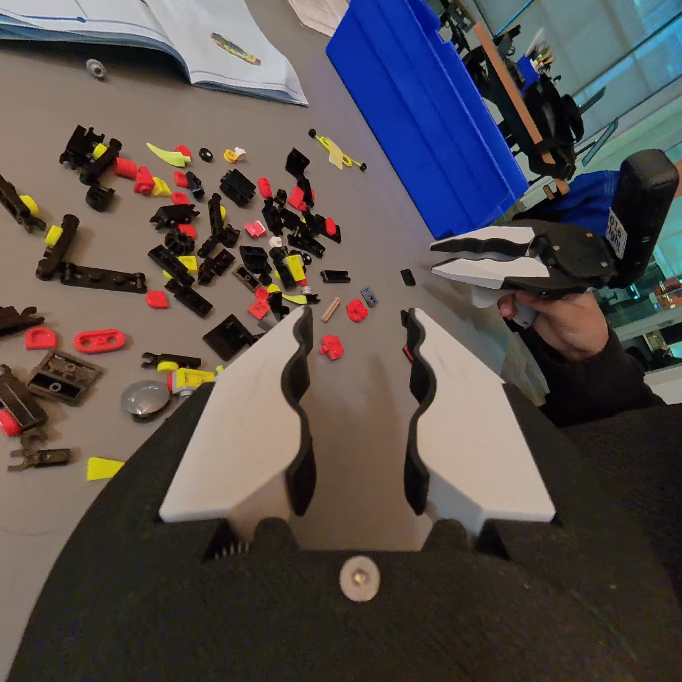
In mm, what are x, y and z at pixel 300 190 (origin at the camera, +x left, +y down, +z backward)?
(29, -113, -263)

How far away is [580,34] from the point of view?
464.5 cm

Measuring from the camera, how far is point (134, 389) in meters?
0.14

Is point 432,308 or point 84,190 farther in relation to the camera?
point 432,308

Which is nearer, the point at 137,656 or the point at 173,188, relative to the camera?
the point at 137,656

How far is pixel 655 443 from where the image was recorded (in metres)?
0.24

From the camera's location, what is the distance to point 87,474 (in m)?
0.12

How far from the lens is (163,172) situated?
19.6 cm

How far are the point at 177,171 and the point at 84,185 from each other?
49 millimetres

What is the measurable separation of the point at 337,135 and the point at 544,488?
1.256 ft

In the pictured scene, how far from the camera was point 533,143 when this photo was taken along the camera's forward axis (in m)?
1.39

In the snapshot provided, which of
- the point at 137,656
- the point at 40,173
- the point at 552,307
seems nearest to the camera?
the point at 137,656

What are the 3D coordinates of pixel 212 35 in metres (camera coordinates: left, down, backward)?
(0.095, -0.229, -0.269)

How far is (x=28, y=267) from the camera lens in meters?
0.14

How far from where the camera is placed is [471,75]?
158.6cm

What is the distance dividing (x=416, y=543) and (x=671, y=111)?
23.186 ft

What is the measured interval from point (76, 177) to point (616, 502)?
36.2 centimetres

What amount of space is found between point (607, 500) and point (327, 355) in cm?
17.4

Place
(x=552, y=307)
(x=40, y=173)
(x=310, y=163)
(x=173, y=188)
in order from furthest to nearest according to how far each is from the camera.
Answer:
1. (x=552, y=307)
2. (x=310, y=163)
3. (x=173, y=188)
4. (x=40, y=173)

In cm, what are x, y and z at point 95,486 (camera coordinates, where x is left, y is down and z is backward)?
(8.4, 5.1, -12.4)

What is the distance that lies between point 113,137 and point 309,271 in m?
0.12

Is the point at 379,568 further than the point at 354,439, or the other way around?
the point at 354,439

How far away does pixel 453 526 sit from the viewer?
0.191 feet
